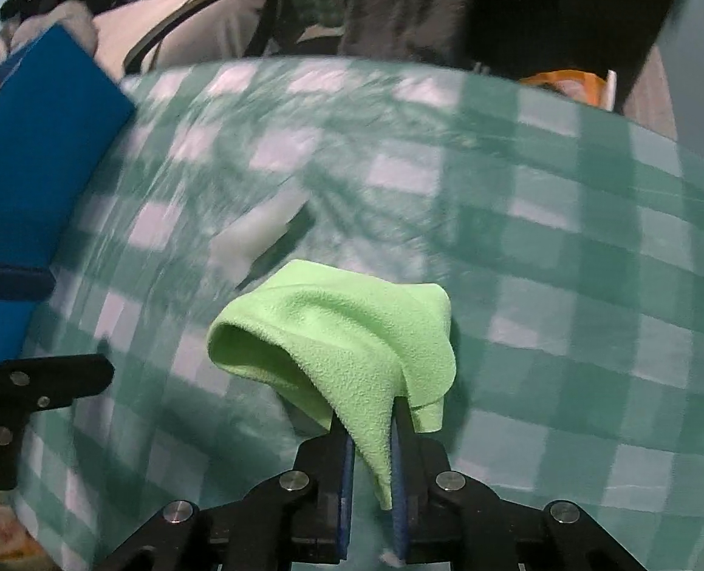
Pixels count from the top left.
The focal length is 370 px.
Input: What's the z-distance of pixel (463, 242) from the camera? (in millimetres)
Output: 160
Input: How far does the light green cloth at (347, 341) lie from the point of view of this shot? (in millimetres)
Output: 113
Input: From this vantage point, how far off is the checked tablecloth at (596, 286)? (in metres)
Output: 0.141
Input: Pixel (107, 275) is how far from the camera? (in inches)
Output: 7.8
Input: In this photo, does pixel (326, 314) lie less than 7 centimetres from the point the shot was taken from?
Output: no
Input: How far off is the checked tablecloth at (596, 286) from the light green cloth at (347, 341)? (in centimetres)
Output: 11.5
